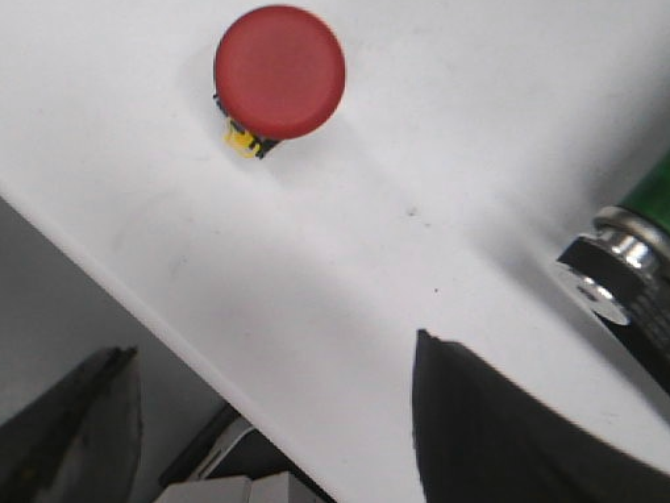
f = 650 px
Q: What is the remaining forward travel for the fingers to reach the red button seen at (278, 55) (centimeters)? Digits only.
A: 10
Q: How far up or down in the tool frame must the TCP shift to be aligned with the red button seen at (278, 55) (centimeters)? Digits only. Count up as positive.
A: 6
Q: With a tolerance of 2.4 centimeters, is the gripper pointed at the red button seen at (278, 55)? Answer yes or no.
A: no
